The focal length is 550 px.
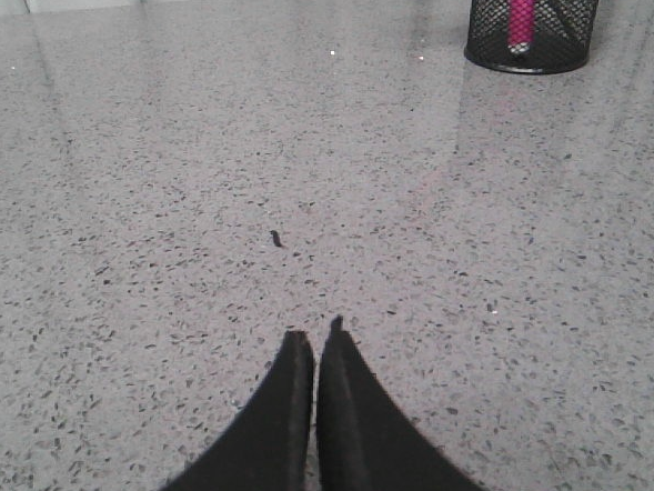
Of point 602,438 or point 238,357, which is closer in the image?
point 602,438

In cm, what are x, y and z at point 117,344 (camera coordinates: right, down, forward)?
(-6.9, 3.2, 18.1)

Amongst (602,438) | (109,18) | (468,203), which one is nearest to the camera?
(602,438)

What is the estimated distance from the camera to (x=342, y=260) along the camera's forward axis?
210 millimetres

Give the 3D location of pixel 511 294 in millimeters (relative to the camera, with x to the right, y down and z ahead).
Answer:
(63, 17, 192)

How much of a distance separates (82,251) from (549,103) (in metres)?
0.258

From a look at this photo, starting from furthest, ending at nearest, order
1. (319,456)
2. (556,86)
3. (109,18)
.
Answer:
1. (109,18)
2. (556,86)
3. (319,456)

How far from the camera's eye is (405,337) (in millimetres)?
179

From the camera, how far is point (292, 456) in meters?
0.071

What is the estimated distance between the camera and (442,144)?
28.1 centimetres

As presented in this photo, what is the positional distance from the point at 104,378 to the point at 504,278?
0.452 ft

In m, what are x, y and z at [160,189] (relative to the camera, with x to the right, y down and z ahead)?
(-0.079, -0.027, 0.257)

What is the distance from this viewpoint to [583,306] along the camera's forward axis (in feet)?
0.612

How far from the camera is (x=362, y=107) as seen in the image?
1.058ft

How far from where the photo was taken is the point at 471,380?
16.5cm

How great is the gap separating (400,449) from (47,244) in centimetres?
19.8

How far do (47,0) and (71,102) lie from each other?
0.265m

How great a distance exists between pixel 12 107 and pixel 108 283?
20.9cm

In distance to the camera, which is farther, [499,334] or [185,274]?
[185,274]

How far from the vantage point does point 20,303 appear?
0.198m

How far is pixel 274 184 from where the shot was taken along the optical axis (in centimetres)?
25.5

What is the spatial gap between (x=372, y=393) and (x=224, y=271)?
0.128 meters

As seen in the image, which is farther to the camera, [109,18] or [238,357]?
[109,18]
